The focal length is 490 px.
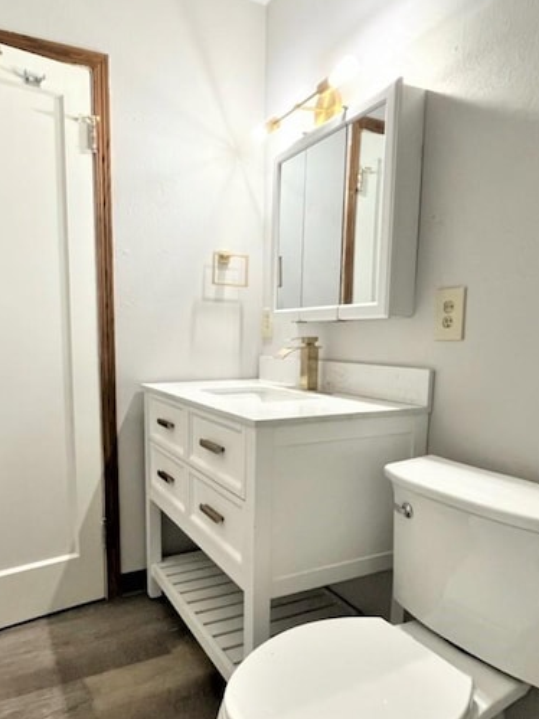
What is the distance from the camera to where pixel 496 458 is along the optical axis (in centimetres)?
124

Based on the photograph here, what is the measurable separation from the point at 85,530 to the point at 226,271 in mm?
1193

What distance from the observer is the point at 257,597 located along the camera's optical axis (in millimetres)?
1136

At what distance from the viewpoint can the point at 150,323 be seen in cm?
190

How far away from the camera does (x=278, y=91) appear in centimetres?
207

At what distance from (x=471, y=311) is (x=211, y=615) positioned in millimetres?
1166

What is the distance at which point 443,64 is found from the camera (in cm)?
140

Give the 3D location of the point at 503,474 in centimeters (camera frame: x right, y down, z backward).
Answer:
(54, 28, -122)

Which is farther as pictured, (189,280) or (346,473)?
(189,280)

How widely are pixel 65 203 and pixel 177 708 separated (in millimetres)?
1649

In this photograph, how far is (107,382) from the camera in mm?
1782

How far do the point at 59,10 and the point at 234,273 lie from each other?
109 centimetres

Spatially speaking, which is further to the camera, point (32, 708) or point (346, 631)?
point (32, 708)

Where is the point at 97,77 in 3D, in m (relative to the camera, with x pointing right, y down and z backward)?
(-0.62, -0.98, -1.75)

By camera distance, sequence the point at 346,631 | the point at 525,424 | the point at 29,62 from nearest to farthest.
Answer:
the point at 346,631 < the point at 525,424 < the point at 29,62

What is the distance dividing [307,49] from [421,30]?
565 millimetres

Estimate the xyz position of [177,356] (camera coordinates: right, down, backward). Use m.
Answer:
(-0.38, 0.00, -1.97)

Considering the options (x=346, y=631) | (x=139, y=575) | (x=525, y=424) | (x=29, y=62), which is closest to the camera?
(x=346, y=631)

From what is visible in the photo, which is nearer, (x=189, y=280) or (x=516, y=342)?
(x=516, y=342)

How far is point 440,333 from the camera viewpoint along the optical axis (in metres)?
1.39

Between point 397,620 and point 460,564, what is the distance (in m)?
0.35

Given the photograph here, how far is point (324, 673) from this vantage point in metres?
0.86

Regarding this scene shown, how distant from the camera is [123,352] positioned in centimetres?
184
